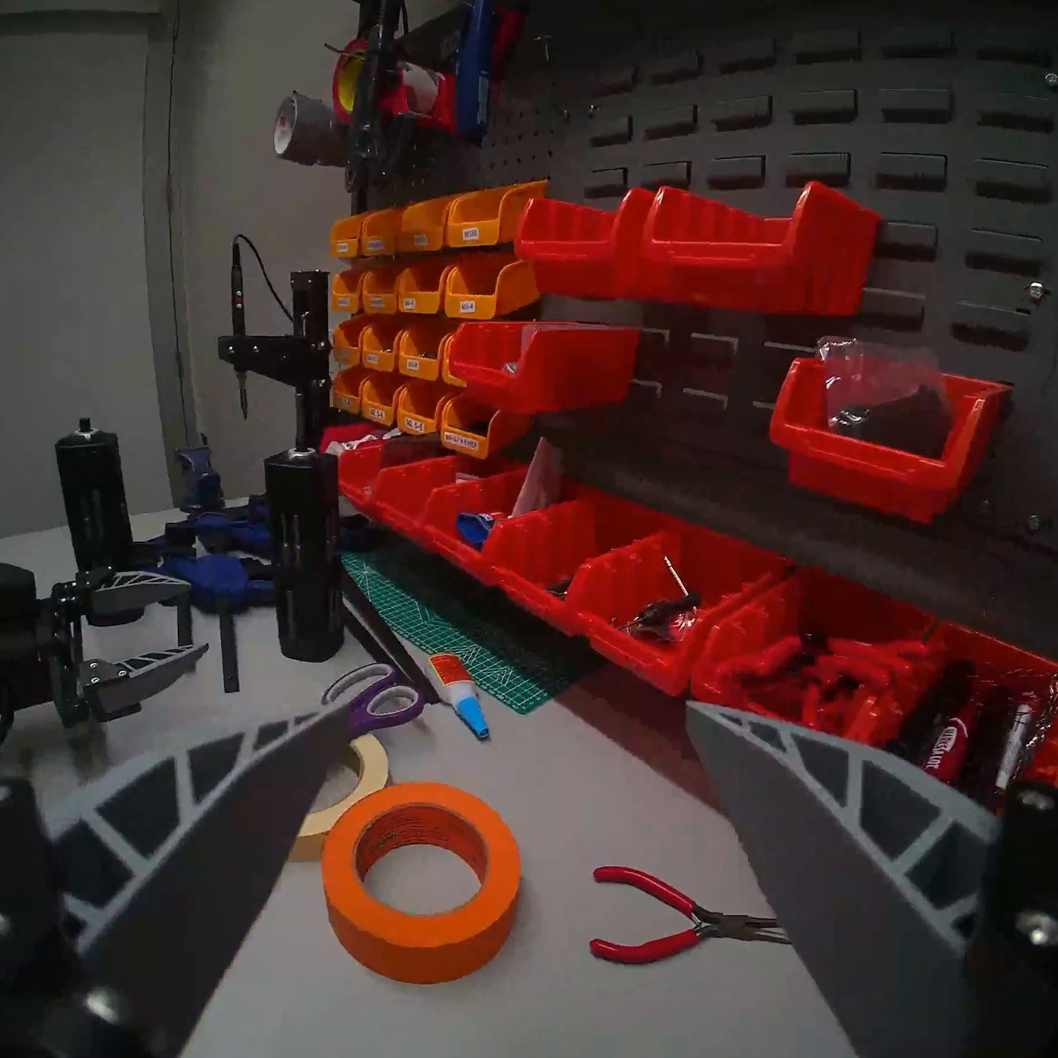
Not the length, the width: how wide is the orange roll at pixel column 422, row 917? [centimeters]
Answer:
10.9 centimeters
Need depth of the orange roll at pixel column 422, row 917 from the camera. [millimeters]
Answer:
288 millimeters
